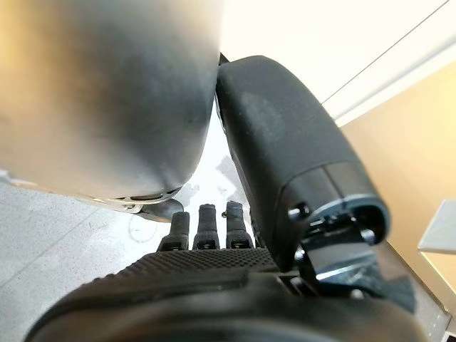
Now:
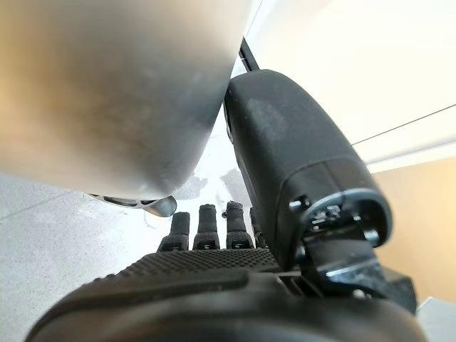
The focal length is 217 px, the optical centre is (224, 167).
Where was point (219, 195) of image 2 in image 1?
[221, 184]
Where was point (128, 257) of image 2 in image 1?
hidden
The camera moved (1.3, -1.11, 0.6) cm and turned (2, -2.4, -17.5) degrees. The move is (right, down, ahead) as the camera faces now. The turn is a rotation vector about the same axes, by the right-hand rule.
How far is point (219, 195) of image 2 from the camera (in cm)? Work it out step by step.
In image 1: (221, 184)
Lens distortion: small
Without the rotation = (221, 184) rotated by (-2, 2.4, 17.5) degrees = (224, 191)
Disparity in x = 224 - 219 = 5 px, too small to triangulate
Depth ~ 67.7 cm
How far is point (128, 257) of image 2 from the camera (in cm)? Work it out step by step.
In image 1: hidden, so can't triangulate
Depth ~ 59.8 cm
